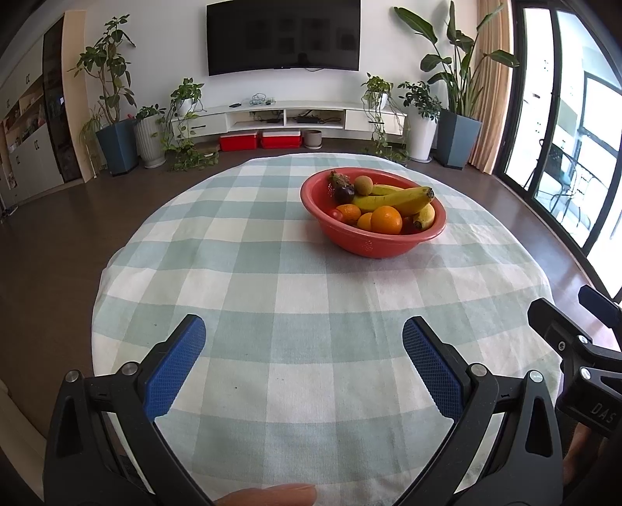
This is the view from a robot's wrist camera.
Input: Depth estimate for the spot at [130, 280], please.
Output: About 24.8 cm.
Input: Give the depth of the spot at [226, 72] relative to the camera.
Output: About 165.2 cm.
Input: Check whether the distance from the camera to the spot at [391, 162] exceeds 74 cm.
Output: No.
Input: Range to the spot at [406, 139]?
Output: About 190.1 cm.
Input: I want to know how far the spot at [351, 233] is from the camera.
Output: About 23.7 cm.
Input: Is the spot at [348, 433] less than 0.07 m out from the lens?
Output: No.
